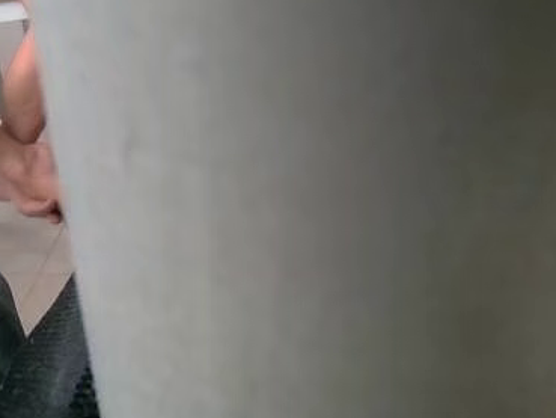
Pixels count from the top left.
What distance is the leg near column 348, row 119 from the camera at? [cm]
Its depth is about 4.6 cm.
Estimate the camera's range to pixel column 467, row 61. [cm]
4.5 cm.
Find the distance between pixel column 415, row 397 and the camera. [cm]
I'd say 5.9 cm.
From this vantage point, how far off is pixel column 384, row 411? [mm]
I'd say 59 mm.
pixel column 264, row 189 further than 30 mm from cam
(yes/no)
yes
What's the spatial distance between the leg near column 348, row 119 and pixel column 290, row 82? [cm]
About 0.5 cm apart.
